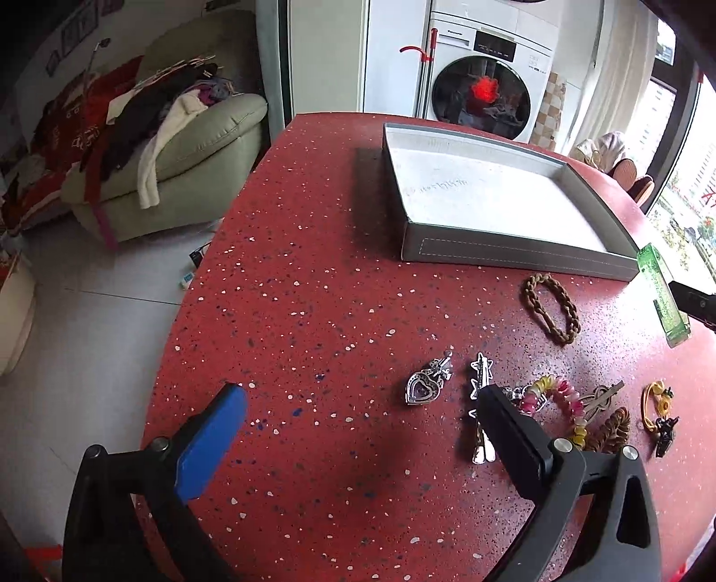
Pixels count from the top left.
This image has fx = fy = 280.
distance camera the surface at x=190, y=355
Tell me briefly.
Around 5.8in.
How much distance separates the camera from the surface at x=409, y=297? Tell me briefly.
7.0in.
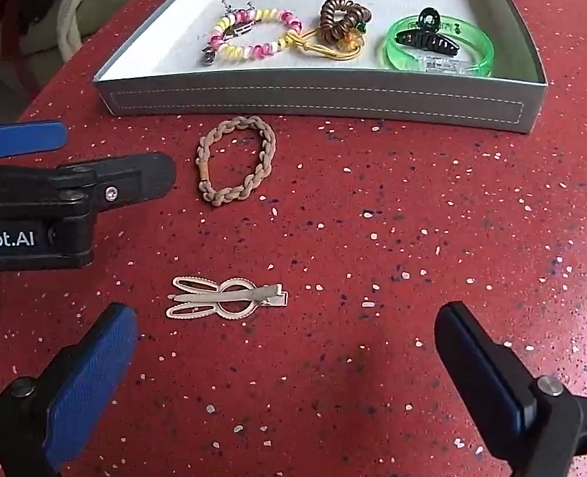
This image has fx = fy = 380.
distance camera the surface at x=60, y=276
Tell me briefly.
Around 7.4in.
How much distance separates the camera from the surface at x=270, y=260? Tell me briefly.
6.8in.
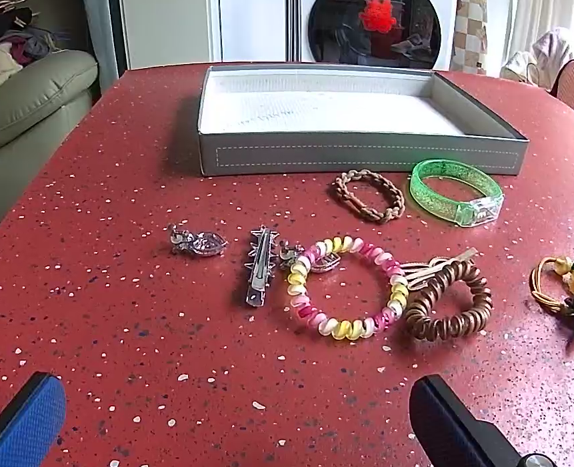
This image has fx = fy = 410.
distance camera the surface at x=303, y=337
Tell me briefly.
Around 7.5in.
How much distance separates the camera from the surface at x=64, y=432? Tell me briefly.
5.5in.
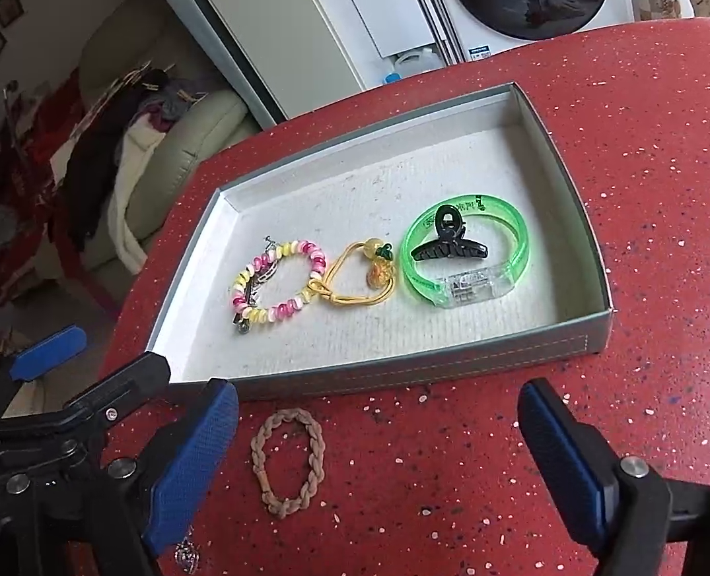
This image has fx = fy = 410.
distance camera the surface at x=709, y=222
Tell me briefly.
Around 6.4in.
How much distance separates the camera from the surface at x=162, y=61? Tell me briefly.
44.4in.
